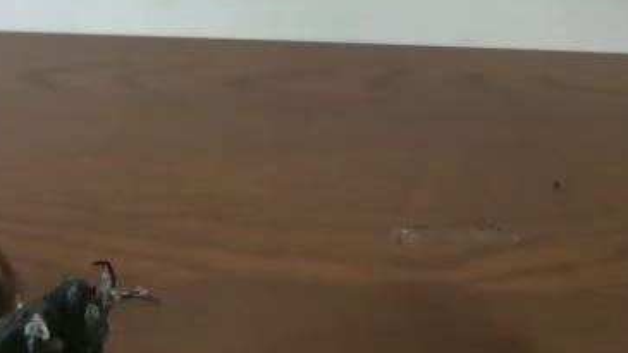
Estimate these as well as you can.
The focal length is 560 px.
- What's the camera's distance to the spot at pixel (176,30)?
- 62.2 cm
- How far back from the lens is the spot at pixel (573,112)?
- 48.2 cm
- When you look at this photo, can you tell me which of the two, the spot at pixel (417,315) or the spot at pixel (406,222), is positioned farther away from the camera that took it?
- the spot at pixel (406,222)
